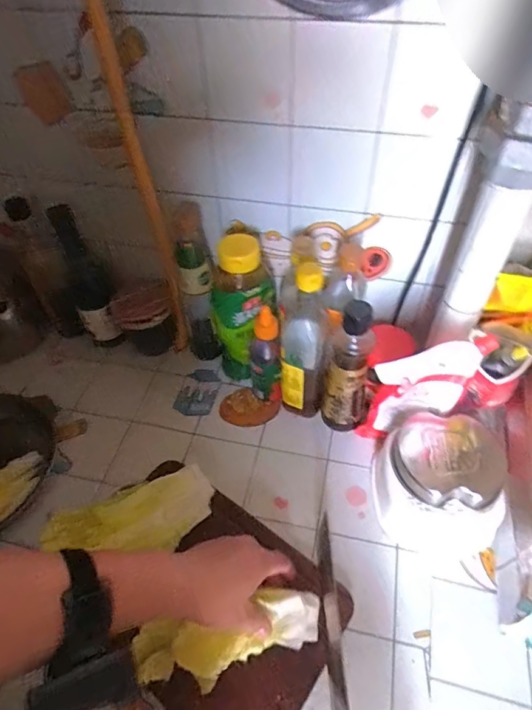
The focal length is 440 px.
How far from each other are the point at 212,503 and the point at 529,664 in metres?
0.380

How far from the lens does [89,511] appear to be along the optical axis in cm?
49.1

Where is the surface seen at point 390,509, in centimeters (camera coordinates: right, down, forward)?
(16.0, 20.0, 57.3)

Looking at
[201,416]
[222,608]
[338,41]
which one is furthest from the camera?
[201,416]

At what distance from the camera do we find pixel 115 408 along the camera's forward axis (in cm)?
68.9

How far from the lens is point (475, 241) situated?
464 millimetres

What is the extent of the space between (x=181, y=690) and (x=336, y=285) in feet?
1.573

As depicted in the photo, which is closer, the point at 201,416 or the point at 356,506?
the point at 356,506

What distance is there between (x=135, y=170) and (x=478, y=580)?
26.38 inches

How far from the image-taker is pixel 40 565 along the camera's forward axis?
0.340 meters

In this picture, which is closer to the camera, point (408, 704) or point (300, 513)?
point (408, 704)

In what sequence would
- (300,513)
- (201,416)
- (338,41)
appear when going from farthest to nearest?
(201,416)
(300,513)
(338,41)

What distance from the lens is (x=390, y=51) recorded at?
1.446 feet

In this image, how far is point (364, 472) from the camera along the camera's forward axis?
609 millimetres

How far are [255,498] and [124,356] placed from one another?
1.055 feet

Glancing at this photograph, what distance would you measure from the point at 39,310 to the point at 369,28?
62.5cm

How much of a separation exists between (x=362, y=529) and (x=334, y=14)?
57.0 centimetres

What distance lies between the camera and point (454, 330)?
1.820 ft

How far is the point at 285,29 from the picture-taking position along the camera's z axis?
0.453 metres

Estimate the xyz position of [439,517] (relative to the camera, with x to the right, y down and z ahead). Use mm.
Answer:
(222, 208, 566)

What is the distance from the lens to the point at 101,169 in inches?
23.56

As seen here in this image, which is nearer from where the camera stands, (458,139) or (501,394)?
(458,139)

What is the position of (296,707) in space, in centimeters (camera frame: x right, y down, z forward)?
(2.9, 34.2, 43.0)
